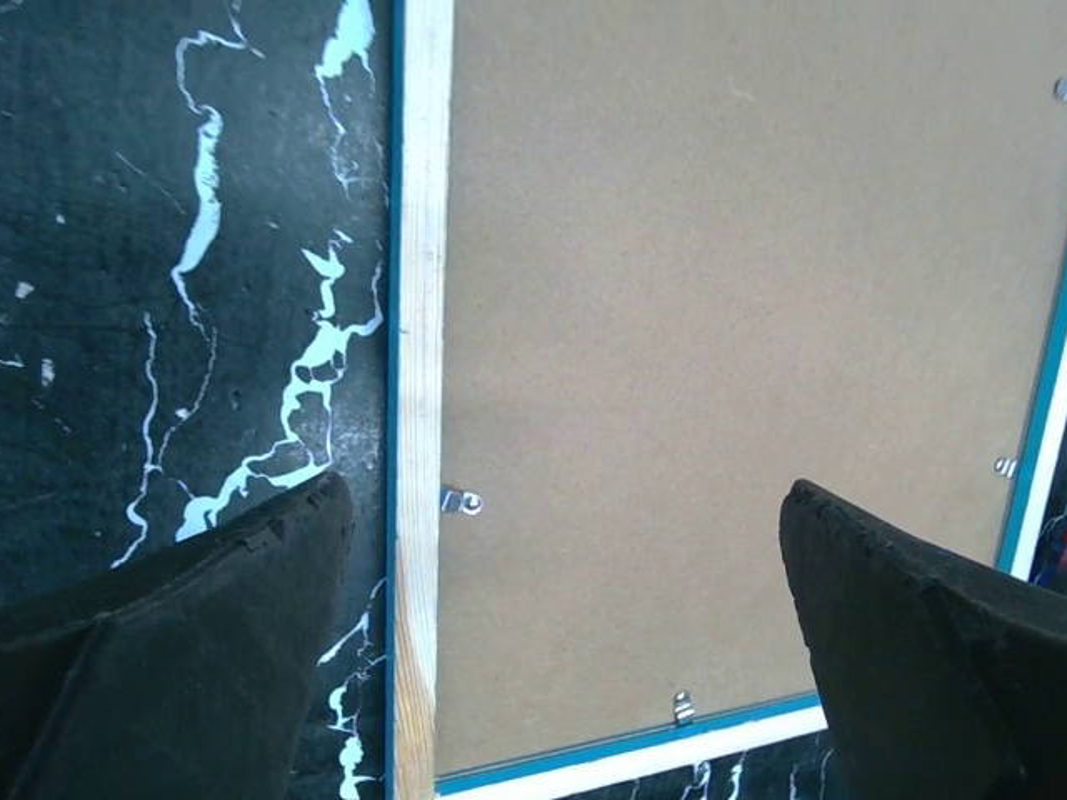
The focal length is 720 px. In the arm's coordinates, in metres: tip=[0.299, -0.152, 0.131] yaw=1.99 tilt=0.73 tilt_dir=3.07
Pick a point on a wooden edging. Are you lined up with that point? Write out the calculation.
Wooden edging: at (419, 165)
Where the gripper would land if it went straight down: (449, 392)
Offset right in the image ≈ -0.007 m
Offset up in the image ≈ 0.070 m
Image right, in the arm's axes = (cos(yaw), sin(yaw)) = (cos(1.99), sin(1.99)) = (-0.407, 0.913)
Image up, in the arm's axes = (-sin(yaw), cos(yaw)) = (-0.913, -0.407)
Move = offset right · image right + offset up · image up = -0.007 · (-0.407, 0.913) + 0.070 · (-0.913, -0.407) = (-0.061, -0.035) m
Goal = tip + move = (0.299, -0.152) + (-0.061, -0.035) = (0.238, -0.187) m
Length of the move = √((-0.061)² + (-0.035)²) = 0.070 m
Lined up (within 0.02 m)? 0.070 ≥ 0.02, so no
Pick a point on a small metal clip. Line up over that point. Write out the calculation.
Small metal clip: at (684, 712)
Where the gripper would land if it went straight down: (449, 392)
Offset right in the image ≈ 0.103 m
Offset up in the image ≈ -0.160 m
Image right, in the arm's axes = (cos(yaw), sin(yaw)) = (cos(1.99), sin(1.99)) = (-0.407, 0.913)
Image up, in the arm's axes = (-sin(yaw), cos(yaw)) = (-0.913, -0.407)
Move = offset right · image right + offset up · image up = 0.103 · (-0.407, 0.913) + (-0.160) · (-0.913, -0.407) = (0.104, 0.159) m
Goal = tip + move = (0.299, -0.152) + (0.104, 0.159) = (0.403, 0.007) m
Length of the move = √(0.104² + 0.159²) = 0.190 m
Already lined up (within 0.02 m)? 0.190 ≥ 0.02, so no
